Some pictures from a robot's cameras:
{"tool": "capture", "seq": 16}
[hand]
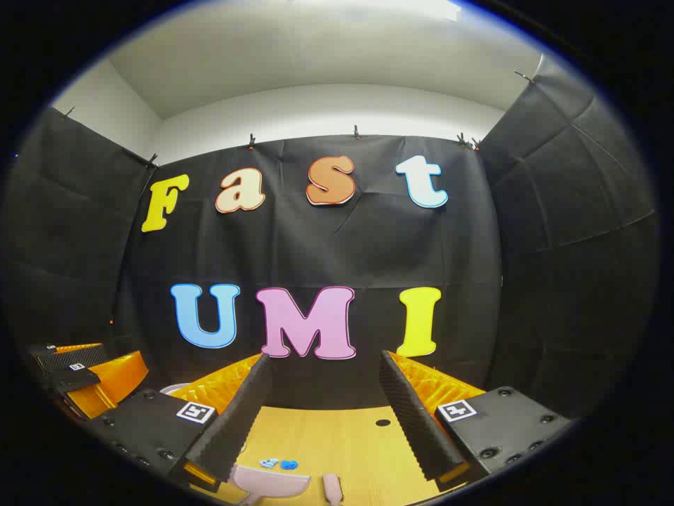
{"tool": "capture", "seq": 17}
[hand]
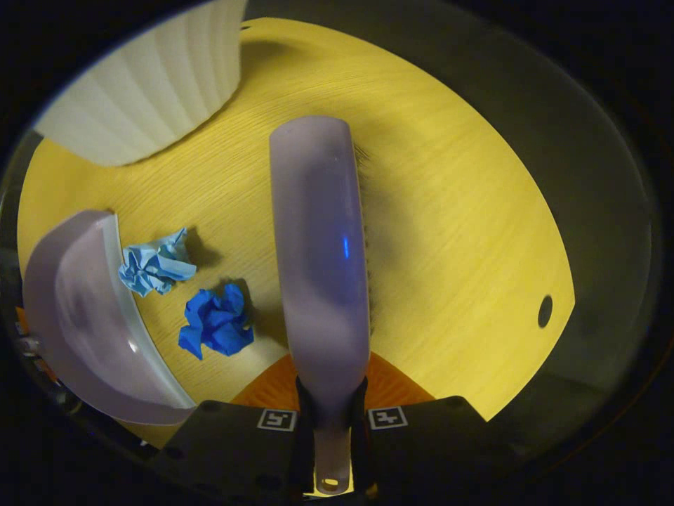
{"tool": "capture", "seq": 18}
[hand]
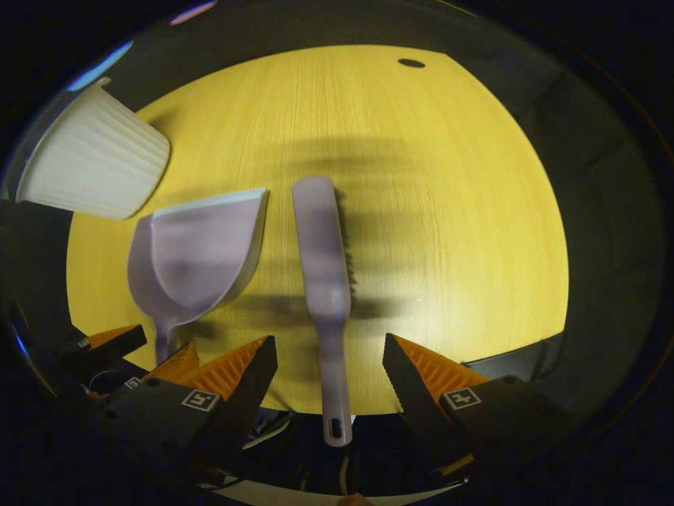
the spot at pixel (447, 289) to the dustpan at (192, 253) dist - 11 inches
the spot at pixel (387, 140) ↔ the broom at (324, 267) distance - 7 inches
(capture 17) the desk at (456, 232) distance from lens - 7 inches
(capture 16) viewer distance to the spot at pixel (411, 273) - 35 inches
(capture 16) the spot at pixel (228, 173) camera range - 39 inches
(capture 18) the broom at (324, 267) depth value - 7 inches
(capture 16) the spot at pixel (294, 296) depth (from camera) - 34 inches
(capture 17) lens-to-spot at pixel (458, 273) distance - 7 inches
